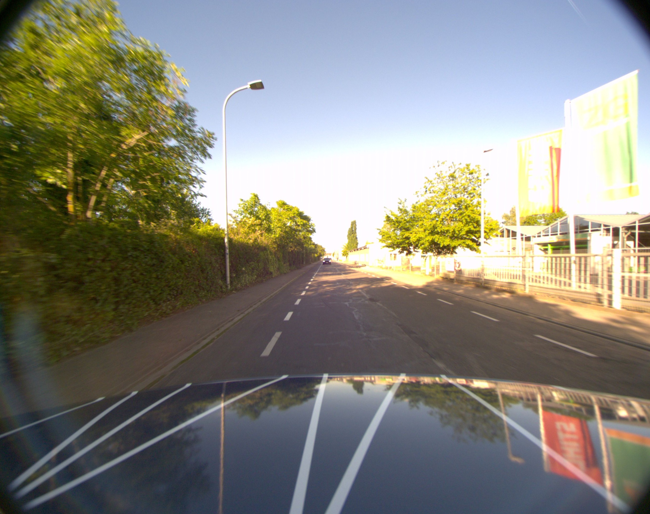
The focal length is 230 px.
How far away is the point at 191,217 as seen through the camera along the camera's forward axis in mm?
52040

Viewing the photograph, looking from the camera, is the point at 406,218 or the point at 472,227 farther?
the point at 406,218

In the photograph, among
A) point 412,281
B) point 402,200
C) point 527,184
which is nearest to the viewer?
point 527,184

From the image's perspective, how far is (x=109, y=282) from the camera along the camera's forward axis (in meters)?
4.50

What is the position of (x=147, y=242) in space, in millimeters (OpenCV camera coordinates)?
(-4624, -443, 5888)

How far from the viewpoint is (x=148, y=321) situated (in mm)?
5380

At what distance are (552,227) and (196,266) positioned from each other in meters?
33.1

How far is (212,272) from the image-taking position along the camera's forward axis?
8.72m

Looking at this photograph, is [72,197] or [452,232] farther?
[452,232]

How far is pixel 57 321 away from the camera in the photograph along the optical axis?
3.63 m

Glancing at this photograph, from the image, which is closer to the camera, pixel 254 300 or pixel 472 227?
pixel 254 300

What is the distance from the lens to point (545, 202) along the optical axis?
9535 millimetres

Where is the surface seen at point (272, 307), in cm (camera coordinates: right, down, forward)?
(-187, 165, 786)

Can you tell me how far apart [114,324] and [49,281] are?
1450 millimetres

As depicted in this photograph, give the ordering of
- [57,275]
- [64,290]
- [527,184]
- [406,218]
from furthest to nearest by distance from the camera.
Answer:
[406,218] > [527,184] > [64,290] > [57,275]

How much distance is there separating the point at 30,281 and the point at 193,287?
4.01 m

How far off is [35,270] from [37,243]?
3.53ft

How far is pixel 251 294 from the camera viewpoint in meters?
10.2

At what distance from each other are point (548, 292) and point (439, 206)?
7659 millimetres

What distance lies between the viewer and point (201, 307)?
24.2 feet

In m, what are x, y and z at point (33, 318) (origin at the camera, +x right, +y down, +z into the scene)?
(-4.30, 0.87, 3.36)

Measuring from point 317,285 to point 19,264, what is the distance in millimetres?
10811

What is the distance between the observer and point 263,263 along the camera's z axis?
49.8 ft
